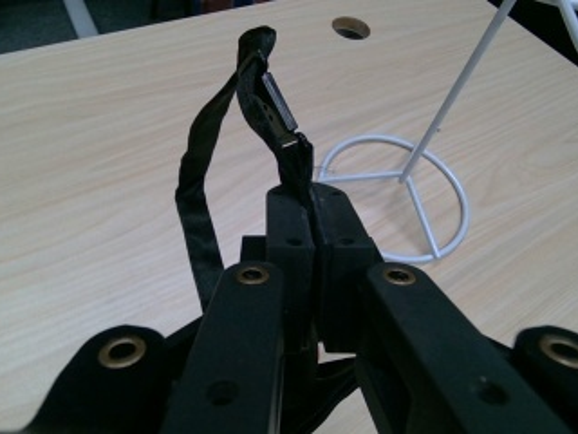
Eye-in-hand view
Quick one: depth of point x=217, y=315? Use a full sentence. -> The distance from the camera to point x=217, y=315 comes out to 6.5 cm.
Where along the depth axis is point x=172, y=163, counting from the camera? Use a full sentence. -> The distance between the lens and point x=172, y=163 is 34.2 cm.
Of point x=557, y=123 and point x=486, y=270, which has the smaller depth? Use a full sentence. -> Comparing point x=557, y=123 with point x=486, y=270, the nearer to the camera is point x=486, y=270.
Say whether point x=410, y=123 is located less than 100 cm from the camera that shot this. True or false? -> true
